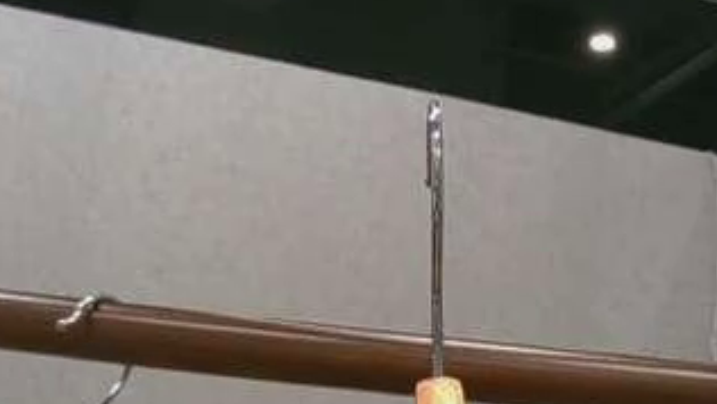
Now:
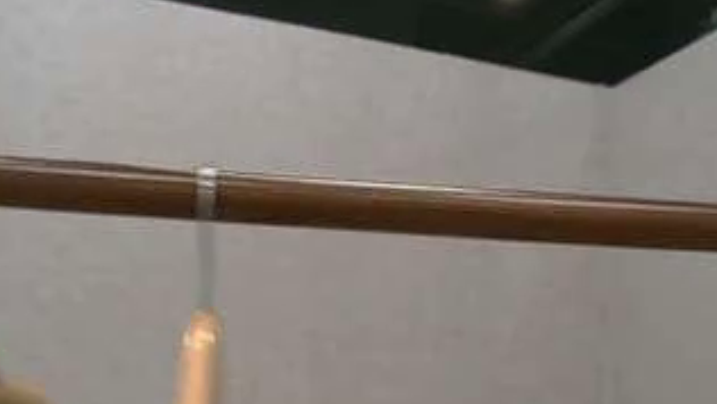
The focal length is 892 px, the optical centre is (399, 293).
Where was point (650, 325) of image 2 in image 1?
out of view
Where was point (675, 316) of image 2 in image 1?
out of view
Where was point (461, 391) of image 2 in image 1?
out of view
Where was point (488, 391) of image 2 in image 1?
out of view
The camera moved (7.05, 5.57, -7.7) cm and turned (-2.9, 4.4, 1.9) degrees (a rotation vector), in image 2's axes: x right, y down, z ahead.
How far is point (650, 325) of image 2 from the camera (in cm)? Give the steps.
Match in image 1: out of view, so can't triangulate
Depth ≈ 211.2 cm
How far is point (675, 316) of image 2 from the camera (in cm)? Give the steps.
Match in image 1: out of view, so can't triangulate
Depth ≈ 203.5 cm
